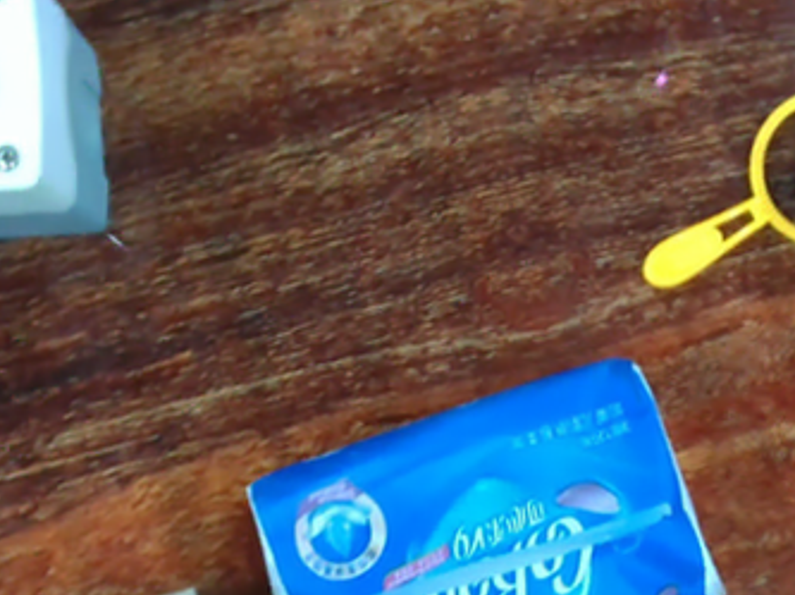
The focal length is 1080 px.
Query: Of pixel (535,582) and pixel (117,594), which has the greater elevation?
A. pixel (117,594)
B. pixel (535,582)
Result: B. pixel (535,582)
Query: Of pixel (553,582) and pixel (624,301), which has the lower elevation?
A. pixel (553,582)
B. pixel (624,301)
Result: B. pixel (624,301)
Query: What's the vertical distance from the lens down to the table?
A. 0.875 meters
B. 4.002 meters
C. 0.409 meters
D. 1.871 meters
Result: C. 0.409 meters
